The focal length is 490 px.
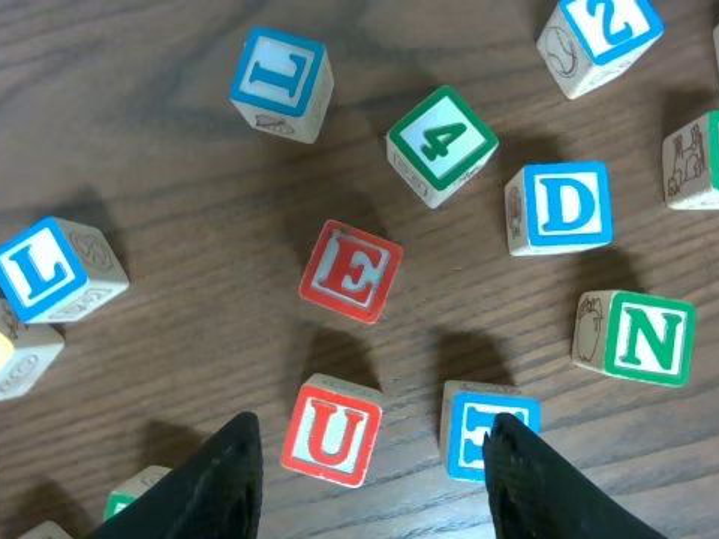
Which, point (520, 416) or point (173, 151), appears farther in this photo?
point (173, 151)

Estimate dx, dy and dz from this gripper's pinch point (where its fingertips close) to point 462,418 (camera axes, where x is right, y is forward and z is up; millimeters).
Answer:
(35, 73, -18)

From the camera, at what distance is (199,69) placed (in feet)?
0.707

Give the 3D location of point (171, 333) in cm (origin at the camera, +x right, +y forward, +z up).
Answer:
(-7.9, 20.7, -2.7)

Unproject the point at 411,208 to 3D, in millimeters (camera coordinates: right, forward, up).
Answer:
(22, 205, 26)

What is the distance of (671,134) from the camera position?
0.202 meters

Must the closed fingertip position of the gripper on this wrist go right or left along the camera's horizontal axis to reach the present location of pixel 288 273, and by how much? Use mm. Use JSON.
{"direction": "left", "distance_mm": 31}

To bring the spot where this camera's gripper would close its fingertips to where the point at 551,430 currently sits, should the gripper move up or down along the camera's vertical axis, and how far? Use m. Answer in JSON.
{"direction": "down", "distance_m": 0.032}

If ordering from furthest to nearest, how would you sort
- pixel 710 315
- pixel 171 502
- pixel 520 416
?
pixel 710 315 > pixel 520 416 > pixel 171 502

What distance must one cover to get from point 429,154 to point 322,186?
5.2 cm

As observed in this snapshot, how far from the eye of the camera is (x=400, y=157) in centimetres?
18.3

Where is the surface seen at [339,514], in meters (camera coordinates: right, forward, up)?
(-0.008, 0.197, -0.100)

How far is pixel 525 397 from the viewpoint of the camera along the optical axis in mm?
169

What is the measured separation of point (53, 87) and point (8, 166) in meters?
0.041

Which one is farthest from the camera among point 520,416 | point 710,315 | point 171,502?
point 710,315

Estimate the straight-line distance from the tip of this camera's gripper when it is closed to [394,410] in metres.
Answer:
0.108

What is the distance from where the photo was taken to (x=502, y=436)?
0.265 ft

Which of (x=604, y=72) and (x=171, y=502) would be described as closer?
(x=171, y=502)

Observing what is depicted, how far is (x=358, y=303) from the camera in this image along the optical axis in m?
0.173

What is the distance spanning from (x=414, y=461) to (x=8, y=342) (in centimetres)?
16.1

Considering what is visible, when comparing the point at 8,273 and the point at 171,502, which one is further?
the point at 8,273

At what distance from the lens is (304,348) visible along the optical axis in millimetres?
203

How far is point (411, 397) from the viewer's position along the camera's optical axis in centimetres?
19.9

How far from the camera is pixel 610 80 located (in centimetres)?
20.1

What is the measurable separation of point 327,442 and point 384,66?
156mm

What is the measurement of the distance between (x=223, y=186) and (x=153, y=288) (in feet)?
0.173

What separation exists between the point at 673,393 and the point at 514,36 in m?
0.164
